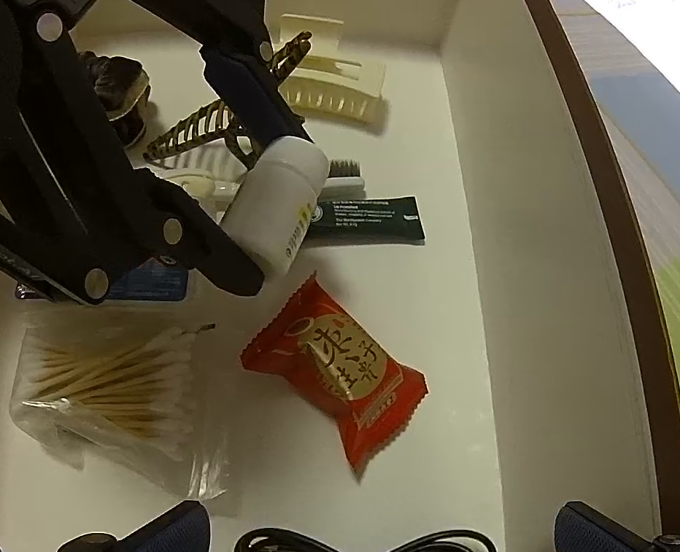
the cream hair clip at (335, 79) ↔ pixel (204, 149) distance (inches)	3
red snack packet position in the image	(339, 375)
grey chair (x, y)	not found
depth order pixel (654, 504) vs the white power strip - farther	not in this picture
